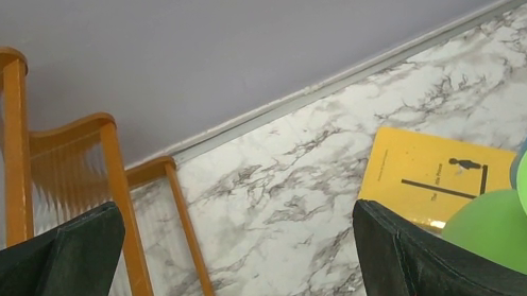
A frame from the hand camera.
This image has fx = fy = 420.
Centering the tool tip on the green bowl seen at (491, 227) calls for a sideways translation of 176 millimetres to the right.
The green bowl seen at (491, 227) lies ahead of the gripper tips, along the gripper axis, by 70 millimetres.
